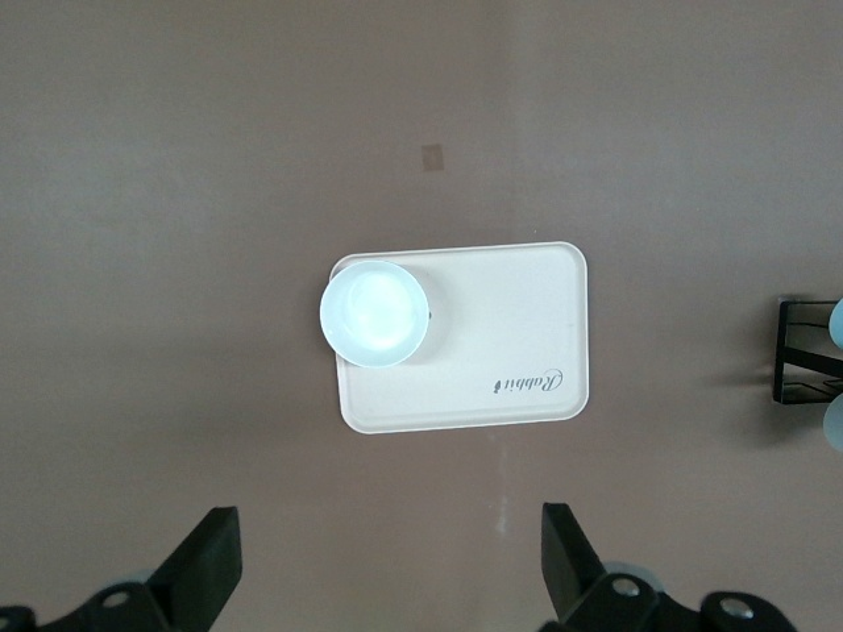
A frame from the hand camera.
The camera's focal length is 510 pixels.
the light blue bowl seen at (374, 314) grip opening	120 mm
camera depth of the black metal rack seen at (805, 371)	637 mm
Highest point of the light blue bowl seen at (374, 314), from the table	44 mm
